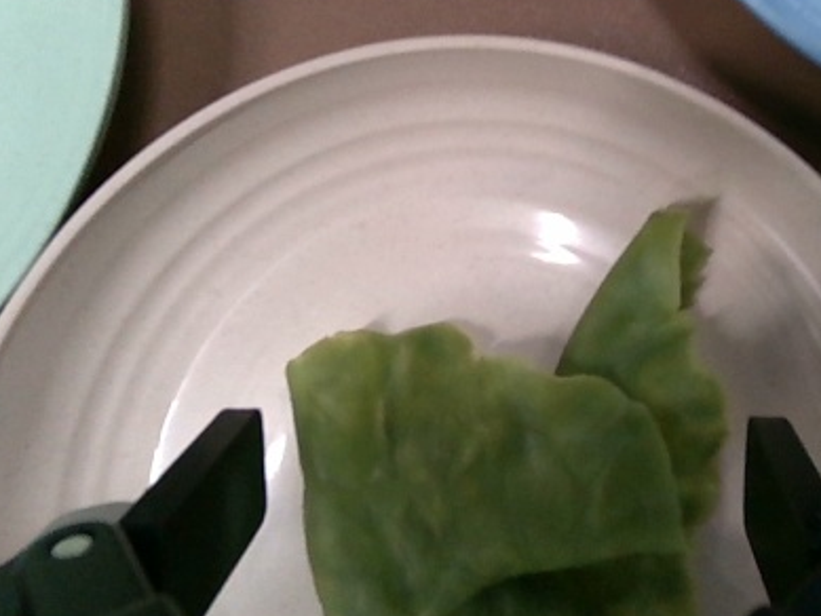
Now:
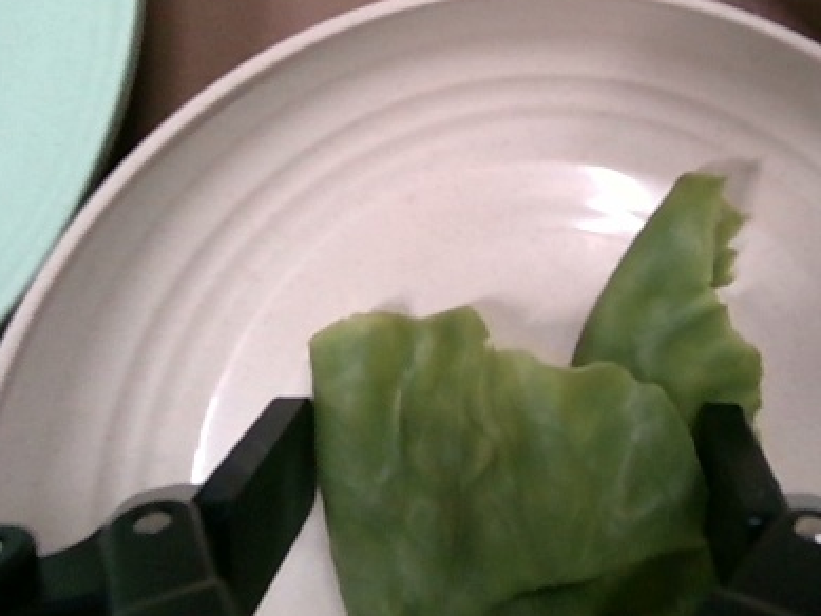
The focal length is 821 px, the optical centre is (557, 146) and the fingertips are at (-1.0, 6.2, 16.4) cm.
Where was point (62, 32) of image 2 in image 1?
[47, 61]
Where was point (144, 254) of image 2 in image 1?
[116, 269]
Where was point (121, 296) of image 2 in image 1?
[93, 306]
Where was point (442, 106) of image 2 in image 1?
[394, 144]
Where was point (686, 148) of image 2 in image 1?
[615, 188]
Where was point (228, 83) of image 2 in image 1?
[198, 120]
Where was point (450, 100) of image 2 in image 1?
[401, 139]
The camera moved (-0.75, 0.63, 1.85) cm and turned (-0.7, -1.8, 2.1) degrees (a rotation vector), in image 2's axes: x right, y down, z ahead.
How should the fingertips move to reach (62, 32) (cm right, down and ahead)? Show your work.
Match in image 1: (47, 61)
Lens distortion: small
Without the rotation = (47, 61) rotated by (0.7, 1.8, -2.1) degrees = (79, 71)
Disparity in y = 71 - 32 = 39 px
Pixels from centre = 71 - 146 = -75 px
Depth = (focal length * move down - pixels from centre * move ahead) / disparity = (821 * 0.63 - (-75) * 1.85) / 39 = (517.23 - (-138.75)) / 39 = 655.98 / 39 = 16.8 cm
Right of the camera ~ -10.3 cm
Down from the camera ~ -2.4 cm
Offset = (right, down, depth) - fingertips = (-10.3, -2.4, 16.8) - (-1.0, 6.2, 16.4) = (-9.3, -8.6, 0.4) cm
If I closed now, would that point be between the fingertips? no
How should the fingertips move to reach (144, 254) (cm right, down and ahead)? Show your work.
Match in image 1: (116, 269)
Lens distortion: small
Without the rotation = (116, 269) rotated by (0.7, 1.8, -2.1) degrees = (154, 272)
Disparity in y = 272 - 254 = 18 px
Pixels from centre = 272 - 146 = 126 px
Depth = (focal length * move down - pixels from centre * move ahead) / disparity = (821 * 0.63 - 126 * 1.85) / 18 = (517.23 - 233.1) / 18 = 284.13 / 18 = 15.8 cm
Right of the camera = (x - centre x) * depth / focal length = (144 - 557) * 15.8 / 821 = -7.9 cm
Down from the camera = (y - centre y) * depth / focal length = (254 - 146) * 15.8 / 821 = 2.1 cm
Offset = (right, down, depth) - fingertips = (-7.9, 2.1, 15.8) - (-1.0, 6.2, 16.4) = (-6.9, -4.1, -0.6) cm
If I closed now, would that point be between the fingertips? no
